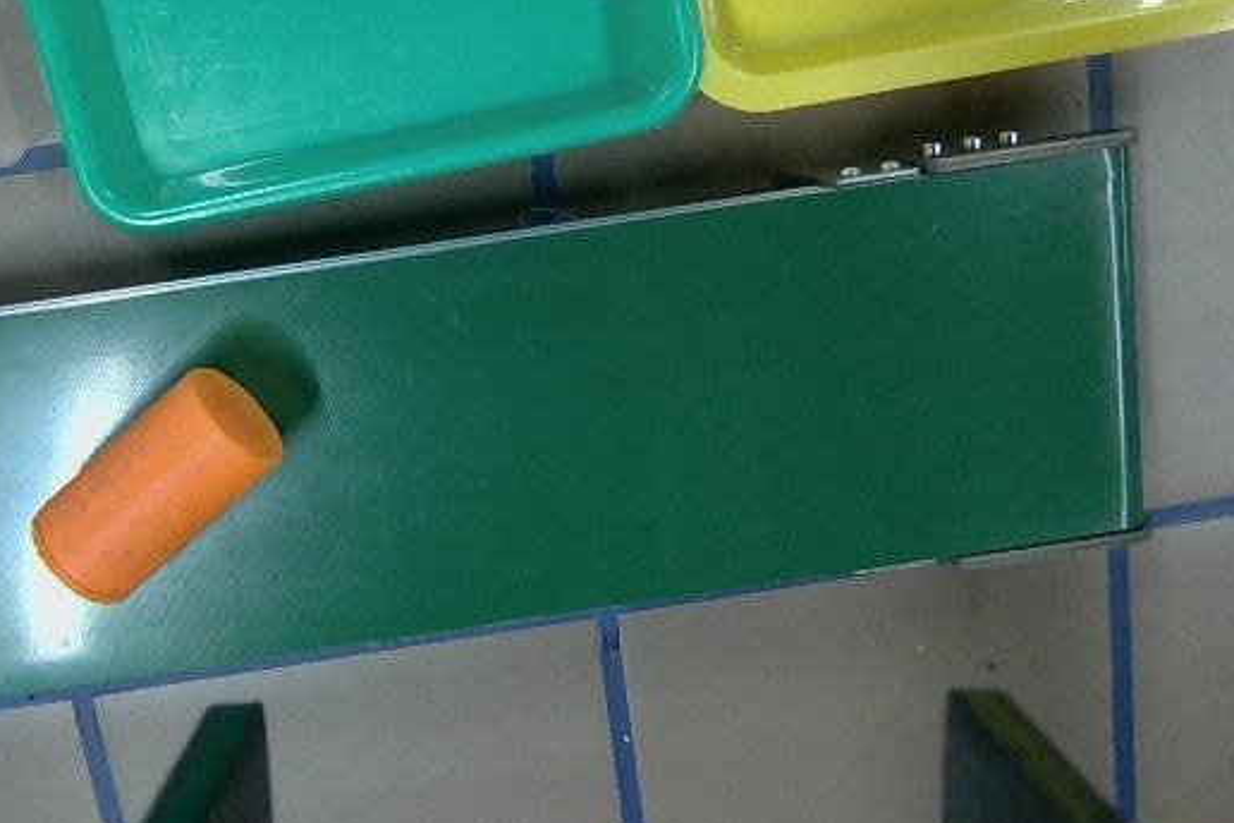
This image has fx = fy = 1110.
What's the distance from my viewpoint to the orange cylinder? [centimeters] 38.4
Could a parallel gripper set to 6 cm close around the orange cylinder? Yes.
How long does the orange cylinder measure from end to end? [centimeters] 9.1
